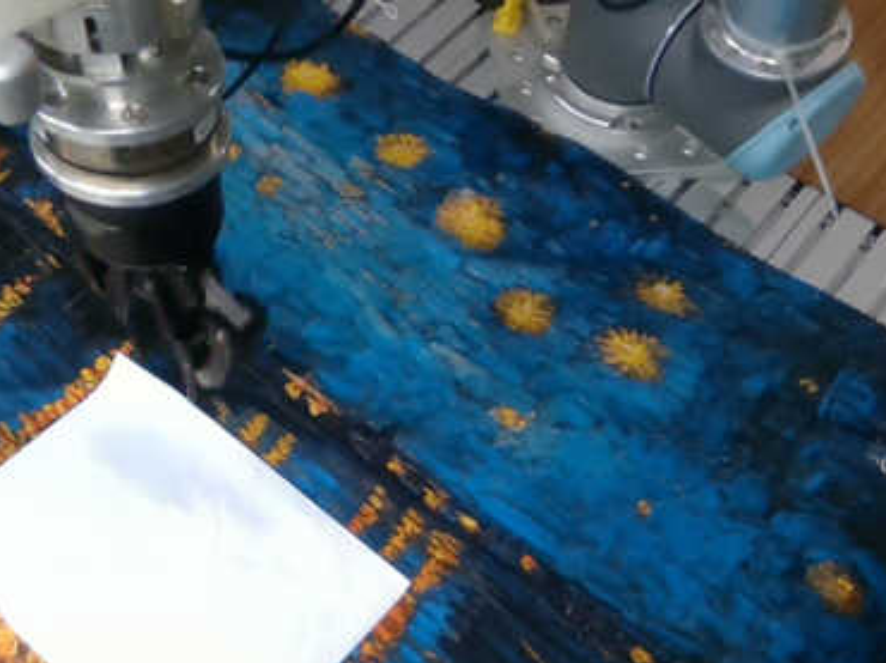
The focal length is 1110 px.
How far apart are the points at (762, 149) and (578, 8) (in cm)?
21.0
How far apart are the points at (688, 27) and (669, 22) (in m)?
0.02
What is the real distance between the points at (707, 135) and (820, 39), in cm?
12.5
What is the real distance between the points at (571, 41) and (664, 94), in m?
0.11
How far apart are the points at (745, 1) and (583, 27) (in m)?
0.19
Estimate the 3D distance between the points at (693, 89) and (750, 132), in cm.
6.1
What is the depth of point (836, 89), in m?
0.84
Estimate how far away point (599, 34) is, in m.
0.94
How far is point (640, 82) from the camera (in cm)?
93.8
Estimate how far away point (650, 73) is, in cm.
92.0
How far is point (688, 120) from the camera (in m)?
0.92
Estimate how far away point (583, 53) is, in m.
0.97
